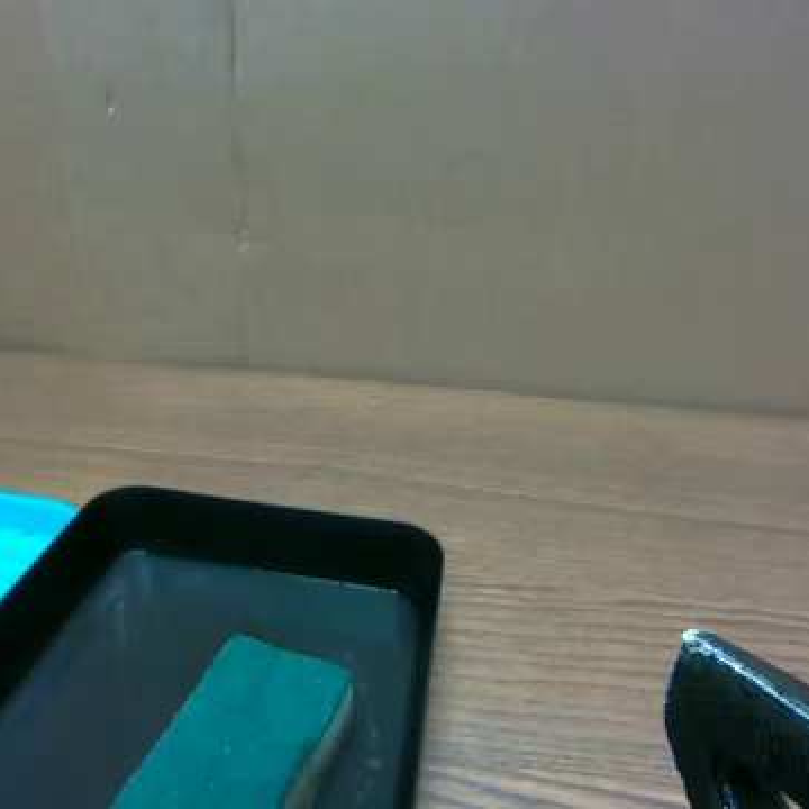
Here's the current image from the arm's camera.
Along where the gripper points, the separation between its tips and the black tray at (174, 571) is 25 centimeters.
Right now, the green sponge at (243, 751) is 19 centimeters from the gripper tips.
For alignment with the black tray at (174, 571), the direction of travel is left.
